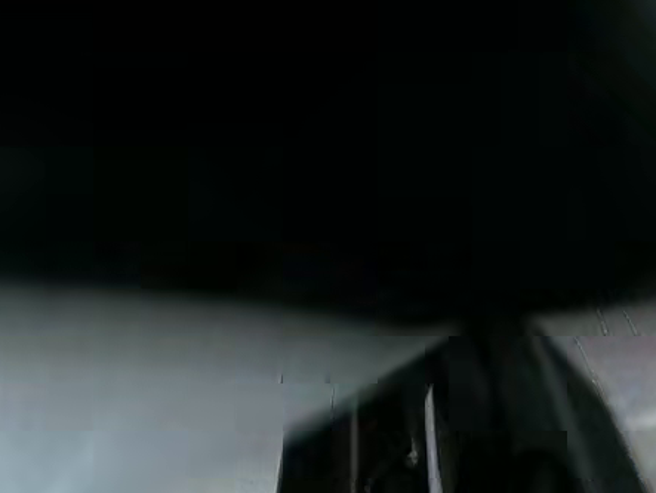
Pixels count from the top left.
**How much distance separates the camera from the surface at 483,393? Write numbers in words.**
Seven centimetres

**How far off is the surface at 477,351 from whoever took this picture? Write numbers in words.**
Seven centimetres

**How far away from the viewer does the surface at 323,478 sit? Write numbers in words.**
Six centimetres

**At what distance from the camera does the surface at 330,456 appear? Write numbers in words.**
Six centimetres

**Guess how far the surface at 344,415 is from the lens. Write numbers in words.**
Seven centimetres

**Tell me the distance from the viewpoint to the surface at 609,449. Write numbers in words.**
Six centimetres

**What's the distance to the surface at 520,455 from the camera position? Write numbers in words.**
Six centimetres

